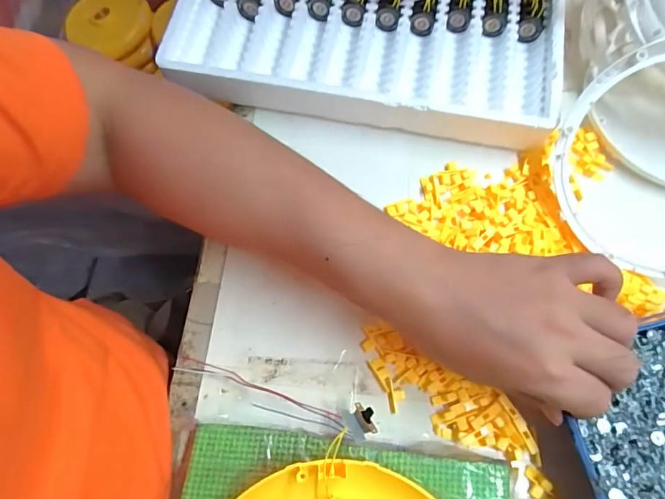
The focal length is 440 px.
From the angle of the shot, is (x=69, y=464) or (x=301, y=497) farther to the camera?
(x=301, y=497)

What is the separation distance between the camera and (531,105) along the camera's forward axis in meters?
0.381

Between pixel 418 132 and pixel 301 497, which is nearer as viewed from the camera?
pixel 301 497

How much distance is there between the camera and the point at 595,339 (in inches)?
9.25

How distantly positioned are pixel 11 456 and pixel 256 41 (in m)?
0.357

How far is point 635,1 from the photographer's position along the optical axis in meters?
0.353

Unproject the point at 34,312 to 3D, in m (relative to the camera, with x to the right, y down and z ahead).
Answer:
(-0.163, 0.034, 0.244)

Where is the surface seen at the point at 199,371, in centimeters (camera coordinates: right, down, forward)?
(-10.0, 9.2, 33.4)

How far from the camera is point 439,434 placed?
1.037ft

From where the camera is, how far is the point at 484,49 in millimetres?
401

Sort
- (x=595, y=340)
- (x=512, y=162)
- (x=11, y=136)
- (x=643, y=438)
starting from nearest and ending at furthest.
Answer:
(x=11, y=136) < (x=595, y=340) < (x=643, y=438) < (x=512, y=162)

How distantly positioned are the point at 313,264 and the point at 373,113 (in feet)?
0.559

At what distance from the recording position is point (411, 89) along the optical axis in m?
0.390

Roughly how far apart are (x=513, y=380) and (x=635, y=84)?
1.103 feet

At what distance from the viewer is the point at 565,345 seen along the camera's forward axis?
235mm

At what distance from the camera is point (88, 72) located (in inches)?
9.84

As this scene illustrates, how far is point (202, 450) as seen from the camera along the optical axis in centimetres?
30.4

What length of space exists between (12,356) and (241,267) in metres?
0.174

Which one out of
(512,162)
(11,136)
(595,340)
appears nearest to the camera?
(11,136)

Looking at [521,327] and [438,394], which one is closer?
[521,327]

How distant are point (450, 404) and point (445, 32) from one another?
32.9 centimetres

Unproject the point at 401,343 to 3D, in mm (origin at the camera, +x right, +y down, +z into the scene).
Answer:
(53, 71, 331)

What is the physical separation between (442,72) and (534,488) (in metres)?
0.339
